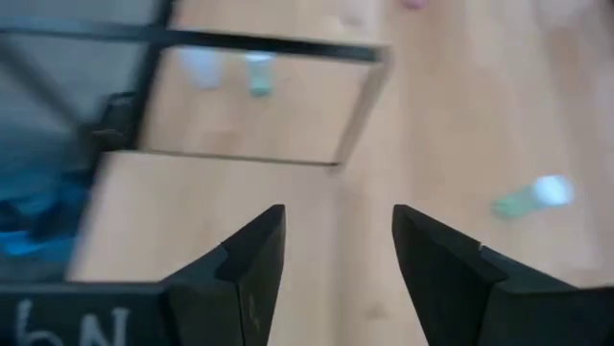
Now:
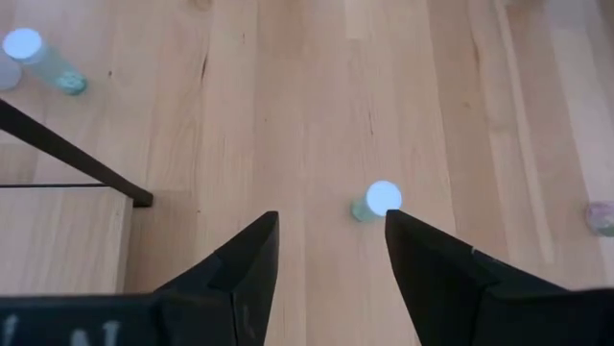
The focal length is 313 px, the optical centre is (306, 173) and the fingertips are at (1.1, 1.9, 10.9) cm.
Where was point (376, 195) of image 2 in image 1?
[547, 187]
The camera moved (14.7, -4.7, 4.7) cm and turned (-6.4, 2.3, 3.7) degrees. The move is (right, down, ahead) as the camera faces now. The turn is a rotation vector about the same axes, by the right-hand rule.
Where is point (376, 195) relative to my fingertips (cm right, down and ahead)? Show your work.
Same point in image 1: (547, 187)
Lens distortion: small
Without the rotation = (547, 187) rotated by (6.4, -2.3, -3.7) degrees = (528, 137)
Disparity in x = 528 − 376 = 152 px
Pixels from centre = 528 − 306 = 222 px
Depth = (focal length × move right − pixels from centre × move ahead) ÷ disparity = (313 × 14.7 − 222 × 4.7) ÷ 152 = (4601.1 − 1043.4) ÷ 152 = 3557.7 ÷ 152 = 23.4 cm
Right of the camera = (x − centre x) × depth ÷ focal length = (376 − 306) × 23.4 ÷ 313 = 5.2 cm
Down from the camera = (y − centre y) × depth ÷ focal length = (195 − 173) × 23.4 ÷ 313 = 1.6 cm
From the fingertips = (right, down, depth) − fingertips = (5.2, 1.6, 23.4) − (1.1, 1.9, 10.9) = (4.1, -0.3, 12.5) cm
Would the fingertips close on that exact spot? no
